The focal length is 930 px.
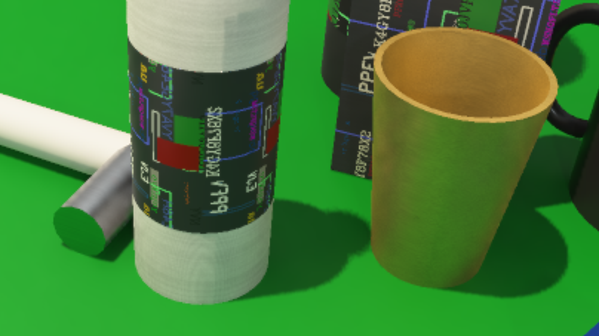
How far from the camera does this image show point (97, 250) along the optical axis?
407 millimetres

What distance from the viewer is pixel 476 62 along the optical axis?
0.409 meters

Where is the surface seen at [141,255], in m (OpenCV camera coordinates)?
(-0.067, 0.037, 0.394)

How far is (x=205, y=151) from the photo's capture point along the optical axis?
34.6cm

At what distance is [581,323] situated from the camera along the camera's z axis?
40.4cm

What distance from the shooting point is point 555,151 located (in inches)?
19.97

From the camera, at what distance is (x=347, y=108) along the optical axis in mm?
453

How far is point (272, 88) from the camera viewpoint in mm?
346

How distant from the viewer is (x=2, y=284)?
39.3cm

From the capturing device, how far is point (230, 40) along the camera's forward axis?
31.9cm
